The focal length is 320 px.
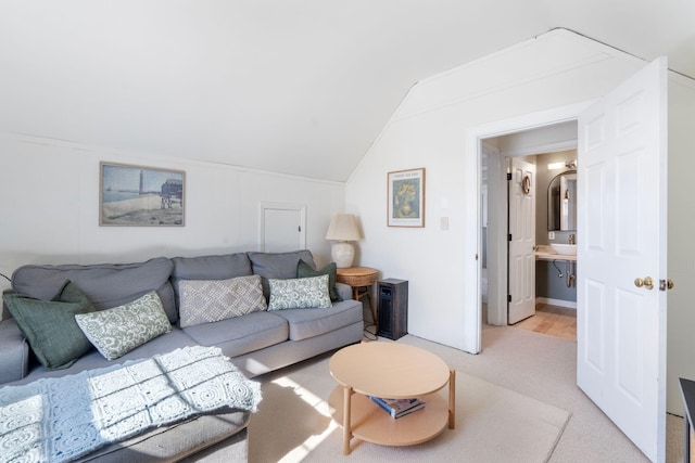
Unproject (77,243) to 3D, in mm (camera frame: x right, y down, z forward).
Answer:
(-1973, 87, 2330)

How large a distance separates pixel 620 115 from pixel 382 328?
256 cm

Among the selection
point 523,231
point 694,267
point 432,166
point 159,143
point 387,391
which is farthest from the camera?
point 523,231

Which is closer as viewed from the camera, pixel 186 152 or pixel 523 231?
pixel 186 152

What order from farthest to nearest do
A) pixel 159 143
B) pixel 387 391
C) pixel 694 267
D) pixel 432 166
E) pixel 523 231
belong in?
pixel 523 231
pixel 432 166
pixel 159 143
pixel 694 267
pixel 387 391

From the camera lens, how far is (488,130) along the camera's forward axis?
110 inches

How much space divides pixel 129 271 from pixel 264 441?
58.6 inches

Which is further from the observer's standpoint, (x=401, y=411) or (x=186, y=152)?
(x=186, y=152)

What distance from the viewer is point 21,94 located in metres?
1.95

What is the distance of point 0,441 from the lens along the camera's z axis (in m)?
0.99

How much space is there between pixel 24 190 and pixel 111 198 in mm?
473

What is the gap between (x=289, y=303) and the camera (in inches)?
107

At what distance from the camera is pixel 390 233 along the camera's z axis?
3580 mm

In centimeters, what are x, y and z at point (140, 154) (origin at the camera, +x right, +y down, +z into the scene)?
(-168, -63, 259)

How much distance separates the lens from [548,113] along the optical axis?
246 cm

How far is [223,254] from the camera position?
3.06 meters

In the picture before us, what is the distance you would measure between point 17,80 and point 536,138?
4185 mm

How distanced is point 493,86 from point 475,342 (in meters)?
2.26

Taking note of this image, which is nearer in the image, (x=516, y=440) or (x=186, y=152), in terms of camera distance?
(x=516, y=440)

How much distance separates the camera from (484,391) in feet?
7.30

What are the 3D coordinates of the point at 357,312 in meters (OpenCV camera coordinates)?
(0.09, 0.75, 2.92)

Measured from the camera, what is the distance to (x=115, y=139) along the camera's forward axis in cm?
241

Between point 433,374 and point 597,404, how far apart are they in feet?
3.95
